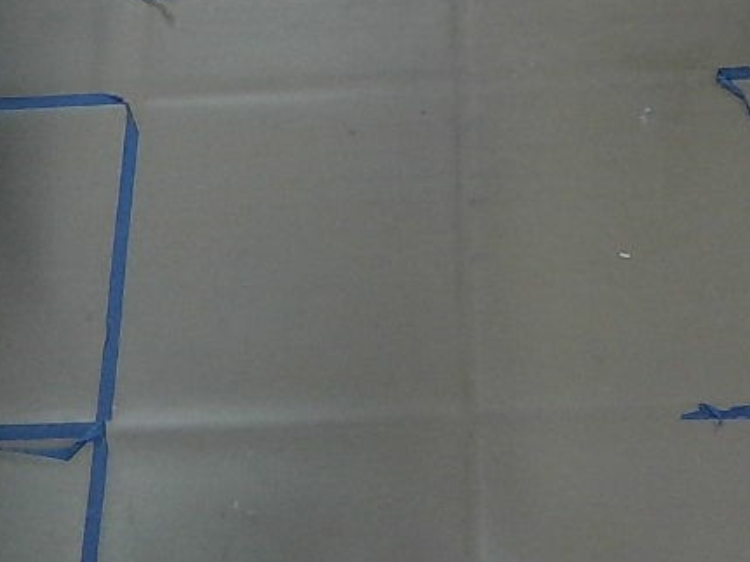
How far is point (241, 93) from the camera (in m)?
0.90
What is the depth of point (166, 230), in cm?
85.2
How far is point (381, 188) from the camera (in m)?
0.86
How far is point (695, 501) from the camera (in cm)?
75.9
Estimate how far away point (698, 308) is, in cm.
80.6
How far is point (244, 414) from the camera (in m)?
0.80
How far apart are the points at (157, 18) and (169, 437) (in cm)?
31.3
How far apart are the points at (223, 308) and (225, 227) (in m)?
0.06
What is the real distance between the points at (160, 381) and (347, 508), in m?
0.15
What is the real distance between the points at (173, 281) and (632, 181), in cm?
32.4
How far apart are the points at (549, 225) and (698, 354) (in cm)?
13.0
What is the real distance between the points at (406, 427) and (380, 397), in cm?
2.6
